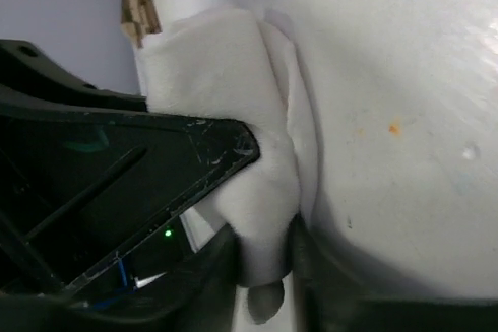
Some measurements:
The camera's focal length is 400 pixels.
Robot, is the plain white fabric sock at pixel (219, 64) under 0.025 m from your finger tips? Reply YES or NO.
Answer: NO
